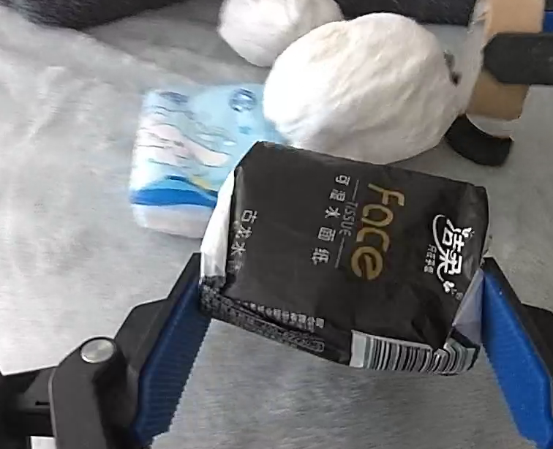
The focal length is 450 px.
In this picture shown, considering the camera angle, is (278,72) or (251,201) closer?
(251,201)

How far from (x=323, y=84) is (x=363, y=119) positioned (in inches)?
0.74

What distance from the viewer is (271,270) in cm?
10.3

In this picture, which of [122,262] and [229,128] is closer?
[122,262]

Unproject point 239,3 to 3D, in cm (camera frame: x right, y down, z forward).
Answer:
(-2.2, -11.5, 21.7)

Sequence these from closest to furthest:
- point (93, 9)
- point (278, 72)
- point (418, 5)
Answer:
point (278, 72) → point (93, 9) → point (418, 5)

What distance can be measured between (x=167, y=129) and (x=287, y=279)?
3.75 inches

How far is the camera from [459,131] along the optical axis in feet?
0.663

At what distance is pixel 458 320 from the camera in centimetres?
9.9

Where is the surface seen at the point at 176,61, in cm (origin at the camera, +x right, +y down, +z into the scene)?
(-5.6, -8.5, 22.7)

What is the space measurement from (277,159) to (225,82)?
11.7 centimetres

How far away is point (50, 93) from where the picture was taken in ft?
0.656

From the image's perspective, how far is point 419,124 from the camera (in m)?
0.151

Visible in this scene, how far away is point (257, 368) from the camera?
0.136 meters

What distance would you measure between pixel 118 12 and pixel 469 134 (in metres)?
0.216

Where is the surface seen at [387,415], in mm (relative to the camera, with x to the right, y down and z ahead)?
(32, 61, 129)

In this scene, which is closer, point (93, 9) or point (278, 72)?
point (278, 72)

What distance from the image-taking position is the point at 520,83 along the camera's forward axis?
0.132 meters

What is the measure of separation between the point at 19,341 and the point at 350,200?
123mm

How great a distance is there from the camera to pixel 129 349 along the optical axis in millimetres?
84

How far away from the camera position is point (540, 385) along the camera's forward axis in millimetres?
66

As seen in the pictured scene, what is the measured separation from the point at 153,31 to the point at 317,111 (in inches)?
5.83

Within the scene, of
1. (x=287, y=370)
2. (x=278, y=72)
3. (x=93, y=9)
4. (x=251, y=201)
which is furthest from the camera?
(x=93, y=9)
